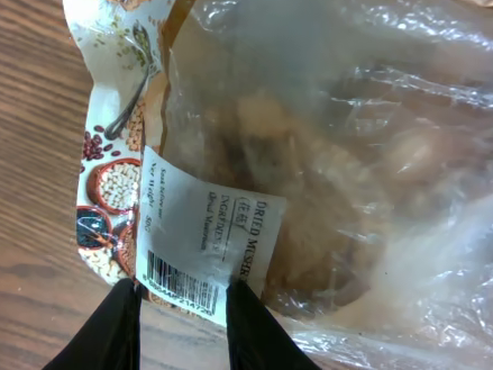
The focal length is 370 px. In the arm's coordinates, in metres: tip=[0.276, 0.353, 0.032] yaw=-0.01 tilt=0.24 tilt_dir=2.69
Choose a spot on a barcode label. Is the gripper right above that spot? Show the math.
Barcode label: pixel (192, 291)
Spot straight below the gripper: (194, 294)
Gap right in the image ≈ -0.001 m
Gap up in the image ≈ 0.000 m
Image right, in the arm's axes = (cos(yaw), sin(yaw)) = (cos(-0.01), sin(-0.01)) = (1.000, -0.010)
Image up, in the arm's axes = (-sin(yaw), cos(yaw)) = (0.010, 1.000)
Move = gap right × image right + gap up × image up = -0.001 × (1.000, -0.010) + 0.000 × (0.010, 1.000) = (-0.001, 0.000) m
Target = tip + move = (0.276, 0.353) + (-0.001, 0.000) = (0.275, 0.353) m
Length of the move = √((-0.001)² + 0.000²) = 0.001 m
Lined up (within 0.02 m)? 0.001 < 0.02, so yes
